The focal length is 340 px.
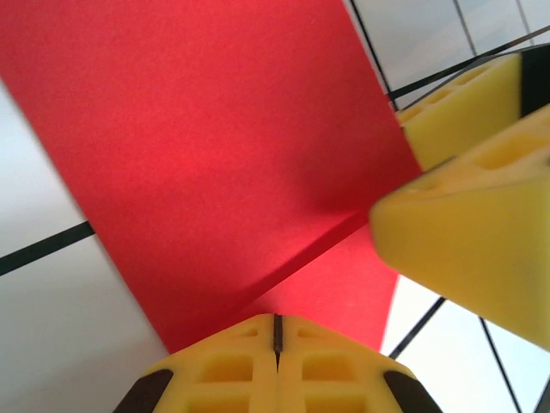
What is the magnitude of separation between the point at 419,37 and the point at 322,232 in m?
0.141

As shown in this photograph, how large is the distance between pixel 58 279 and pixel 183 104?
59 mm

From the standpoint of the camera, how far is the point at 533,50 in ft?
0.343

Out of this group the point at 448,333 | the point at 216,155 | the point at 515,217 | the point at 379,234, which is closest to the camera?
the point at 515,217

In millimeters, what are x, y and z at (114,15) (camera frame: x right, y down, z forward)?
(-46, -55, 97)

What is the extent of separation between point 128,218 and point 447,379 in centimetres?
15.9

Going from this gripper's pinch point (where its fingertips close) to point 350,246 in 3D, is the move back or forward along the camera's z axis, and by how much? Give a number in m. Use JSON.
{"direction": "forward", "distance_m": 0.024}

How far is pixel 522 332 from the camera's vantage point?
60 millimetres

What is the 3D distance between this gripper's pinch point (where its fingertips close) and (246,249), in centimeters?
2.7

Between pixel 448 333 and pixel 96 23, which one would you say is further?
pixel 448 333

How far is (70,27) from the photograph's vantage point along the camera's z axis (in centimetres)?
9.2

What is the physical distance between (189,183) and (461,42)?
205mm

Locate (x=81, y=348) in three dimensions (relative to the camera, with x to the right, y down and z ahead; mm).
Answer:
(-49, 36, 86)

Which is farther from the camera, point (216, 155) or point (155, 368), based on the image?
point (216, 155)

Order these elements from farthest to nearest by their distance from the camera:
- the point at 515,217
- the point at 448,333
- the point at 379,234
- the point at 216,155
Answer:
the point at 448,333 → the point at 216,155 → the point at 379,234 → the point at 515,217

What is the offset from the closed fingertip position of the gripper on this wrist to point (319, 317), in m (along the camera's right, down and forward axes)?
(0.014, 0.003, 0.021)

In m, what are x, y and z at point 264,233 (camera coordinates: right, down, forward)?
(-0.003, 0.008, 0.110)

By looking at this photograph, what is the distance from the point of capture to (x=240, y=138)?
10.9cm

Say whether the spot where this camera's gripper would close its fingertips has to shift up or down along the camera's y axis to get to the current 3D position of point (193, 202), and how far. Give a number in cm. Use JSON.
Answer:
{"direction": "up", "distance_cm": 3.6}

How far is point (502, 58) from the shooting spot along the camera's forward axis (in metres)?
0.110

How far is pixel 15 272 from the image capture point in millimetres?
81

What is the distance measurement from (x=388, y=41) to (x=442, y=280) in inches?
5.69

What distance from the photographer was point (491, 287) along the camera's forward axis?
61mm

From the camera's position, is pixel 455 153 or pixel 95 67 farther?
pixel 455 153

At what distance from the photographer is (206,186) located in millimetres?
104

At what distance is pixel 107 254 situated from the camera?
0.093m

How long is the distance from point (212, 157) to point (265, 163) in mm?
17
